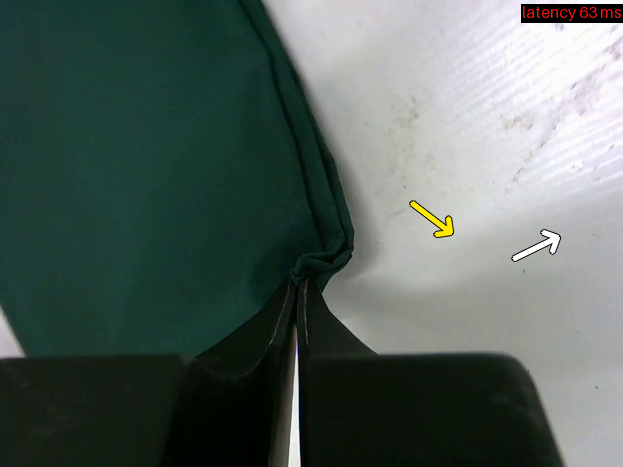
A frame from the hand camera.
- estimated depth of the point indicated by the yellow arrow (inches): 5.9
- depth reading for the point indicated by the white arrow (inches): 5.1
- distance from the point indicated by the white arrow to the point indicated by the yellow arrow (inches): 1.4
